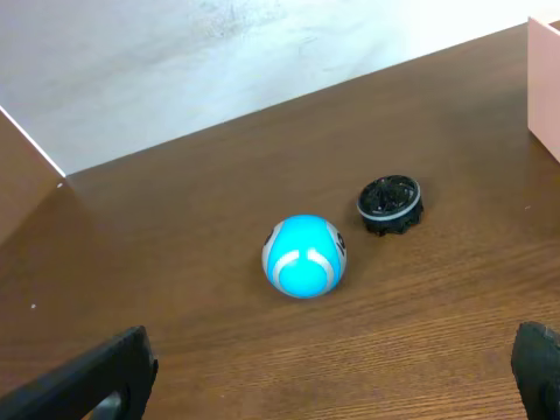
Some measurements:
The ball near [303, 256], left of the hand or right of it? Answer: The ball near [303, 256]? left.
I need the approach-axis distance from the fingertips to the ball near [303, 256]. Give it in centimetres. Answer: Approximately 14 centimetres.
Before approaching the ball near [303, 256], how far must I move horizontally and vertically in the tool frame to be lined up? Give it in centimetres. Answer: Go 2 centimetres to the left and 6 centimetres down.
